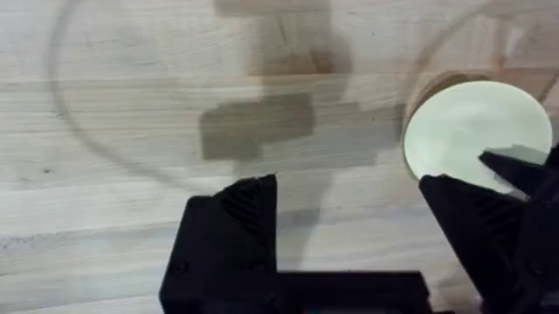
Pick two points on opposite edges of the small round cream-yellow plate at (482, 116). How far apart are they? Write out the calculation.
Actual size ≈ 14.4 cm
Opposite edges: (409, 122), (550, 146)
Apparent size = √((550 − 409)² + (146 − 122)²) = 143 px
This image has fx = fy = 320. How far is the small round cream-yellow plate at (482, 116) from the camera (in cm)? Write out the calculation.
Distance from the camera = focal length × actual size / apparent size = 320 × 14.4 / 143 = 32.2 cm
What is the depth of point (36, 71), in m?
0.243
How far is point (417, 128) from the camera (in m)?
0.304
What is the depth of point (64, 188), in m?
0.283
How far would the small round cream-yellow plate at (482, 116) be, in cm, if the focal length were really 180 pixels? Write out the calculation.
Distance from the camera = focal length × actual size / apparent size = 180 × 14.4 / 143 = 18.1 cm
